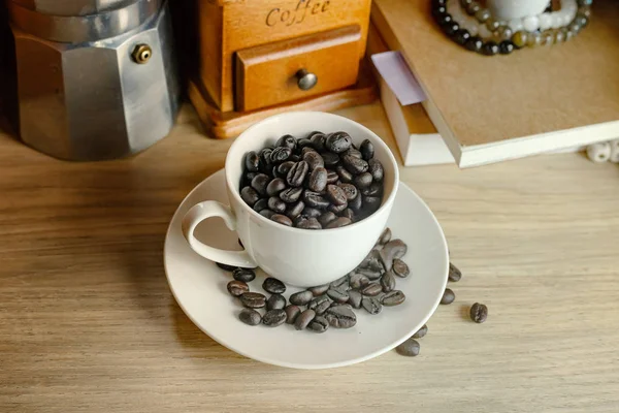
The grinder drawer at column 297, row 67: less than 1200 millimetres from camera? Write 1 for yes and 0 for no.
1
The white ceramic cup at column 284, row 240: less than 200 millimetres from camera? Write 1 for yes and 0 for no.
0
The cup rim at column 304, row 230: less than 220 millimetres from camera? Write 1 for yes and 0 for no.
0
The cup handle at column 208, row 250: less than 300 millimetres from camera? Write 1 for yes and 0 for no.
0
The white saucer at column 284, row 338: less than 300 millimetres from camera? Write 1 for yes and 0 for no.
0
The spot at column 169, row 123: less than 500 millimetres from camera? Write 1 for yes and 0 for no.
0
